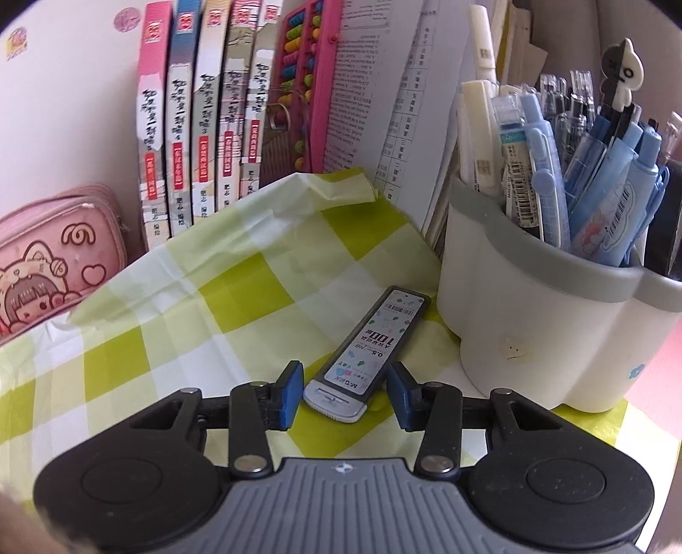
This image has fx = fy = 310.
The estimated depth of the spot at (213, 309) from the camera is 21.2 cm.
The estimated depth of the spot at (414, 326) from the camera is 18.7 cm.
The estimated depth of the spot at (443, 437) from the camera is 6.7 cm.
The estimated depth of the spot at (455, 336) from the camera is 18.3 cm.
The estimated depth of the spot at (467, 44) from the camera is 13.9 cm.
